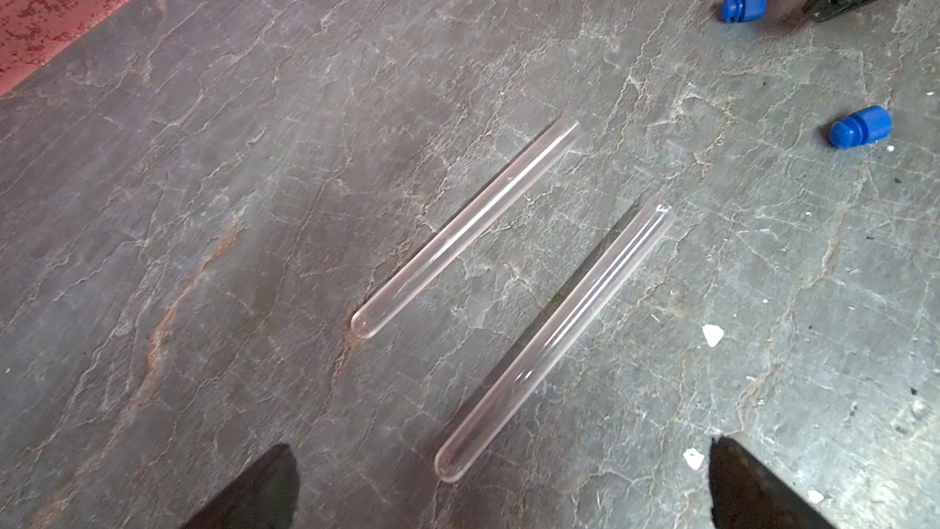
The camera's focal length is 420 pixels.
The approach depth from the fingertips to the blue stopper at (862, 127) is about 5 inches.
Looking through the camera, the tube at (628, 251) is about 8 inches away.
To center the blue stopper at (862, 127) on the tool axis, the gripper moves 7 inches right and 2 inches up.
